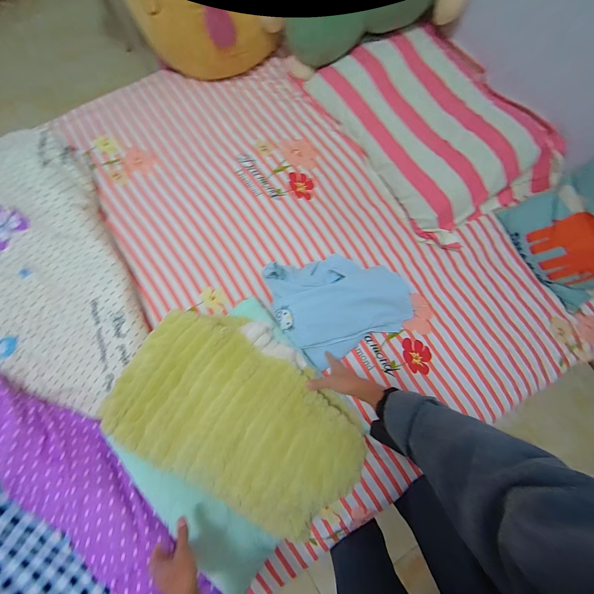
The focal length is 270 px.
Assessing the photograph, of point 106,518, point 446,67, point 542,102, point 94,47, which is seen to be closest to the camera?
point 106,518

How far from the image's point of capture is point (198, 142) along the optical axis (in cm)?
85.6

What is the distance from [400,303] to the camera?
0.715m

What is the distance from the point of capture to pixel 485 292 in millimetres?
762

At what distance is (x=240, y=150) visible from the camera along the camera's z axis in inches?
33.16

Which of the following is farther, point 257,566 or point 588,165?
point 588,165

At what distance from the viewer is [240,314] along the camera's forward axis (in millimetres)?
692

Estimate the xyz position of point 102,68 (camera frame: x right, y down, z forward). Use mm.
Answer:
(-1037, -1219, 1417)

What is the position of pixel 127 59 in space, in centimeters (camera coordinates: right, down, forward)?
(-88.4, -123.7, 138.4)

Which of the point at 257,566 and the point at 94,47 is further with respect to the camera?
the point at 94,47

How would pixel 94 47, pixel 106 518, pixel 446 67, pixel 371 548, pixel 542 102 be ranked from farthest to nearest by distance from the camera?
pixel 94 47, pixel 542 102, pixel 446 67, pixel 371 548, pixel 106 518

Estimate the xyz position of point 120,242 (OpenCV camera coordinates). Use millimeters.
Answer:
(-514, -158, 774)

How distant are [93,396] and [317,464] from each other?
55.5cm

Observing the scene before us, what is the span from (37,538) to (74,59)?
2.078 metres

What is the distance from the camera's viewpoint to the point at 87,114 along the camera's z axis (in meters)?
0.875

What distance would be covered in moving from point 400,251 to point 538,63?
40.96 inches

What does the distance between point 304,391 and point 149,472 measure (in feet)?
1.169

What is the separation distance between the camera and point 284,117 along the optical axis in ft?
2.849

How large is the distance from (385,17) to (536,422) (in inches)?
62.32

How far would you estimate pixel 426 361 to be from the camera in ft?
2.382

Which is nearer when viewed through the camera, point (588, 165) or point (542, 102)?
point (588, 165)

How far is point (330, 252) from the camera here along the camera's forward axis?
78.2 cm

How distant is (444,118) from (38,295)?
1186 mm
